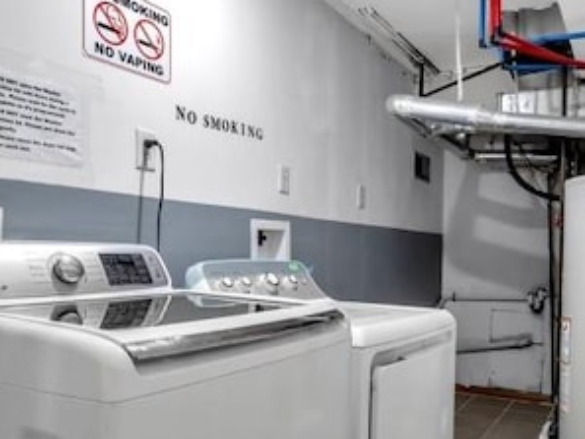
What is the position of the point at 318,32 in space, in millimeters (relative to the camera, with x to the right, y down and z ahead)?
(145, -934, 2900)

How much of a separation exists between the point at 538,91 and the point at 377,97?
3.13 ft

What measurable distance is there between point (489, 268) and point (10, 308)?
3863 millimetres

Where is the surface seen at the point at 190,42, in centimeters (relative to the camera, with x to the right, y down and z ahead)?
(-36, -63, 212)

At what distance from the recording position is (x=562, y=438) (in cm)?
221

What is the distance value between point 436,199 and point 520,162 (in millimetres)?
718

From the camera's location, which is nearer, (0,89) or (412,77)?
(0,89)

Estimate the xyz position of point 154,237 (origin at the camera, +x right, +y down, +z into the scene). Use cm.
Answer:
(-46, 7, 196)

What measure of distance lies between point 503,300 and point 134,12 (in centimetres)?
349

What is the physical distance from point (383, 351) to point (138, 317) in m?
0.68

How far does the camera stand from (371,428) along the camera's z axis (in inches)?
56.8

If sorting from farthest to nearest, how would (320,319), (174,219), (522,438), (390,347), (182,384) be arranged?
(522,438) > (174,219) > (390,347) > (320,319) > (182,384)

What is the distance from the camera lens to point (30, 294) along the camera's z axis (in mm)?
1333

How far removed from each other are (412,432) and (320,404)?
0.57 meters

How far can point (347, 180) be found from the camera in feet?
10.3

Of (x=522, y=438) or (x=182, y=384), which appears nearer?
(x=182, y=384)

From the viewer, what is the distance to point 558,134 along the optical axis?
8.94 feet

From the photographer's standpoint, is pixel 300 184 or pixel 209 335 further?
pixel 300 184

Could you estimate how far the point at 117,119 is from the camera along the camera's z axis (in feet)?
6.07

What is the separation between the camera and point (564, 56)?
2.71 metres

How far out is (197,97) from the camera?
2147 mm

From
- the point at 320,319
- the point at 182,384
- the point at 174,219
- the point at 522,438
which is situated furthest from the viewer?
the point at 522,438

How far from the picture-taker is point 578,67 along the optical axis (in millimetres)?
2686
